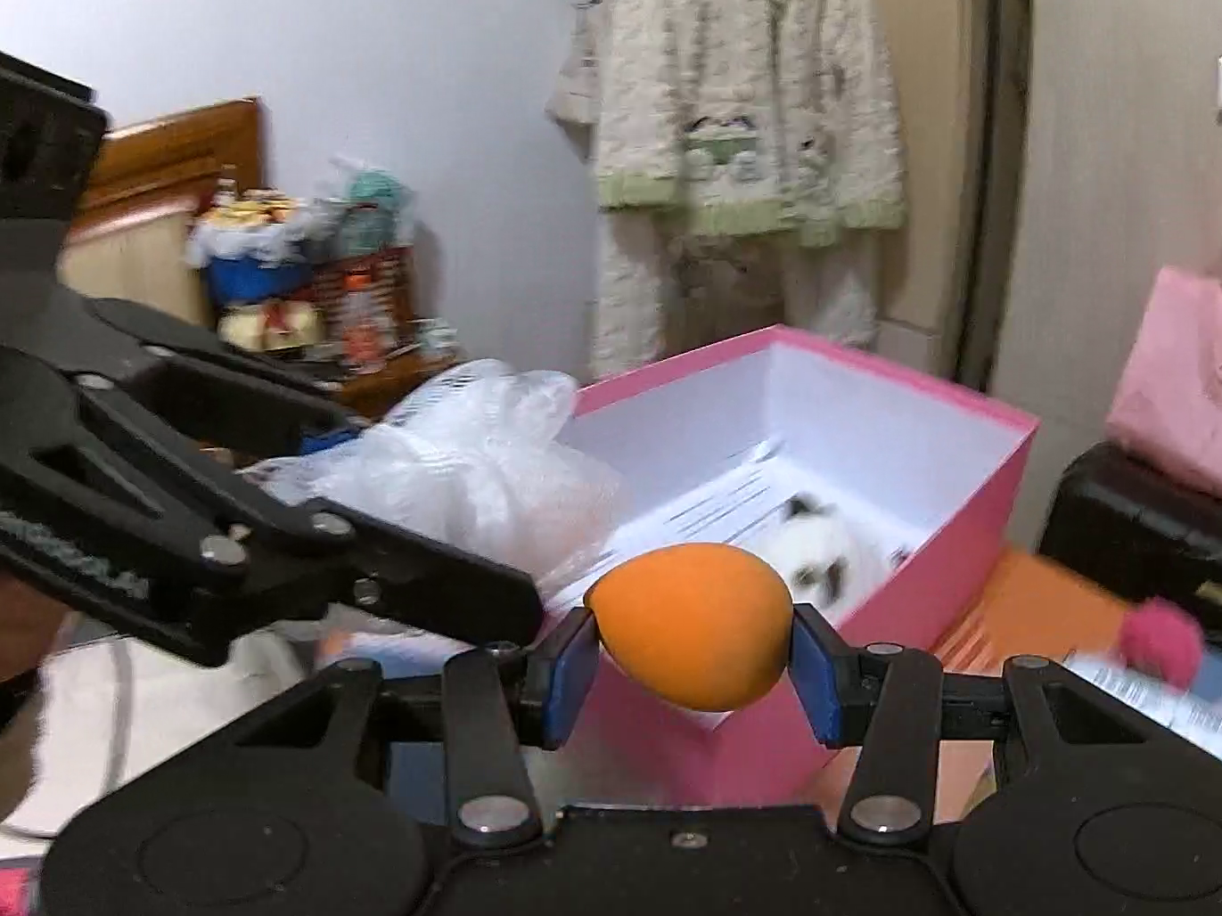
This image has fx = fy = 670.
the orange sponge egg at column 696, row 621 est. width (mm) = 38
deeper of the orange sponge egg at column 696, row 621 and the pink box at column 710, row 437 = pink box
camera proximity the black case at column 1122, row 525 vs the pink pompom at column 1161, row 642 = pink pompom
